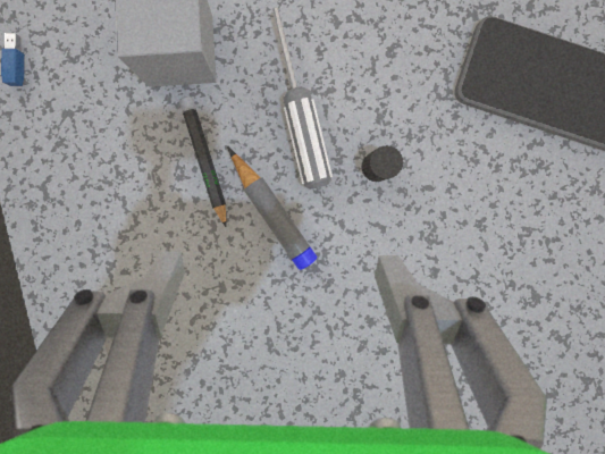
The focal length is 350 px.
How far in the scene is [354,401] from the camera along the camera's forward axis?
0.909 ft

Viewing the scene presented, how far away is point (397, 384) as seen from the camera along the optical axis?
10.98 inches

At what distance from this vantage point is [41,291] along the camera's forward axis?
0.841 ft

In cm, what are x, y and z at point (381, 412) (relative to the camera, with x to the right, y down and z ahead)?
(6.0, 14.2, 27.9)

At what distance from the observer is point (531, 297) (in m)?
0.284

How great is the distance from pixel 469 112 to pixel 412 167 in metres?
0.061

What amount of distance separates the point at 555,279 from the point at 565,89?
14.5 centimetres

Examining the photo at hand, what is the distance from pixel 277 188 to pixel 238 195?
1.19 inches

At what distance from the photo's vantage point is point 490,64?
0.265 metres

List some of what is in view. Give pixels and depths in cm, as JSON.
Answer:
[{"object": "screwdriver", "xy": [304, 126], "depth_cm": 24.4}, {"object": "phone", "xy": [553, 85], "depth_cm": 26.9}, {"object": "cap", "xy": [381, 164], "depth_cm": 24.5}, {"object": "cube", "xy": [165, 27], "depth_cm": 20.5}, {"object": "pencil", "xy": [203, 157], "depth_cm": 25.1}, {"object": "marker", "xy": [274, 213], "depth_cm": 25.0}]

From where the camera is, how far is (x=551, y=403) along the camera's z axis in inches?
11.33

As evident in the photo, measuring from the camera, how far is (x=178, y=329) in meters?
0.265

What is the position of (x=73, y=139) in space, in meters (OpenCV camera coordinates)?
(-0.179, -0.069, 0.253)

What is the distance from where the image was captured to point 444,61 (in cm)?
27.1

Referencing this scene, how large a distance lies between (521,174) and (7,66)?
0.399 meters
